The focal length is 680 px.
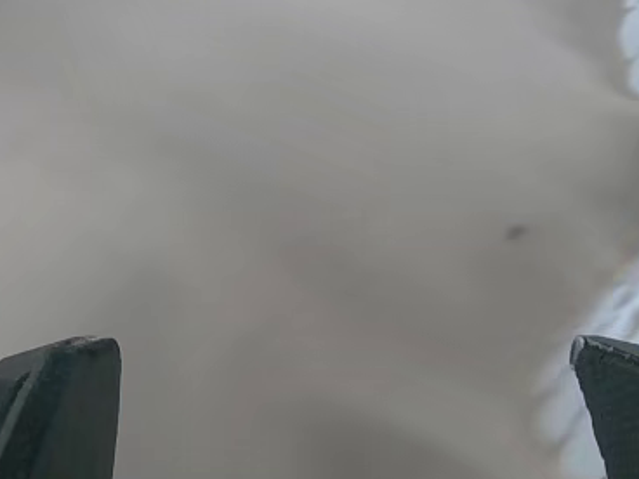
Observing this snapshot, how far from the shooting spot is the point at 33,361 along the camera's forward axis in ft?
0.245

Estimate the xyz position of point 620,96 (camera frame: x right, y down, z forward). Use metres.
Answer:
(0.070, -0.033, 0.164)

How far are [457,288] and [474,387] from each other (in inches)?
0.82

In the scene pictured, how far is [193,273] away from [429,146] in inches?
2.37

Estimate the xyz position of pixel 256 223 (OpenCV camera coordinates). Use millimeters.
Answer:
(-13, -3, 142)

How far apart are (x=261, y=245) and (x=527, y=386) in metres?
0.057

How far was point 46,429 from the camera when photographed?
0.214 ft

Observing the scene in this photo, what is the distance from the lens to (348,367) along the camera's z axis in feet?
0.396

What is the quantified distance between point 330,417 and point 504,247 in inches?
1.99

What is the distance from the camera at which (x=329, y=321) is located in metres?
0.127

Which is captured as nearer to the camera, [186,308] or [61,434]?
[61,434]

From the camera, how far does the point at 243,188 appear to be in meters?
0.148

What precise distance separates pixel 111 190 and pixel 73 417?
83mm

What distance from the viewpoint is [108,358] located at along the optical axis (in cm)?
9.0

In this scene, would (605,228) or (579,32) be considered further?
(579,32)

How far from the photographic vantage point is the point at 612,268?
134 mm

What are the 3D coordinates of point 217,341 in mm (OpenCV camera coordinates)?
(-19, 19, 123)

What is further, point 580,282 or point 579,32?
point 579,32

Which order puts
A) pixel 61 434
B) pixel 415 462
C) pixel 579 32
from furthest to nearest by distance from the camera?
pixel 579 32, pixel 415 462, pixel 61 434

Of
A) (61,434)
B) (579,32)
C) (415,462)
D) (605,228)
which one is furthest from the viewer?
(579,32)

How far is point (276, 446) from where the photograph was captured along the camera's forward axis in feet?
0.363

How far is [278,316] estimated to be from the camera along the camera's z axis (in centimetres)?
12.7

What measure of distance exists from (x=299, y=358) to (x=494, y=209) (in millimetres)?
53
